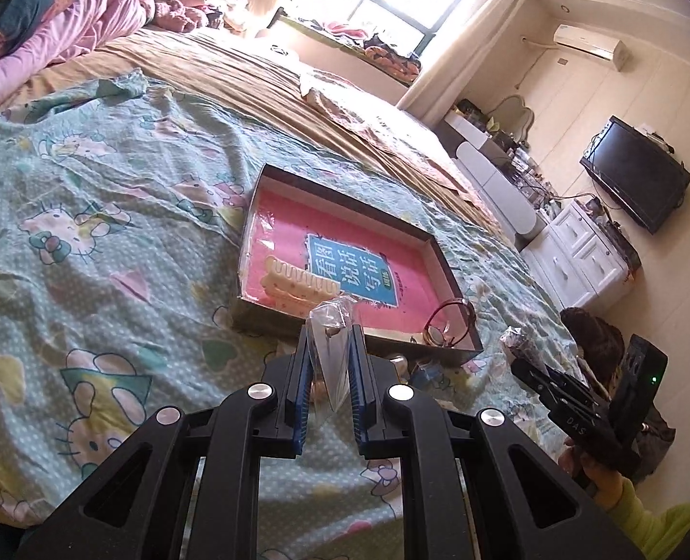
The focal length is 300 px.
Prompt: Where in the image do you see a shallow dark tray, and how far from the camera (in m)?
Response: (410, 270), 0.443 m

Prompt: What's the z-distance of pixel (382, 48) from the camera, in m?
Response: ~2.195 m

Prompt: Point to a cream hair clip, then give the depth in m.
Response: (298, 285), 0.252 m

Prompt: Check if pixel (292, 24) is closer to camera than pixel (164, 103).
Response: no

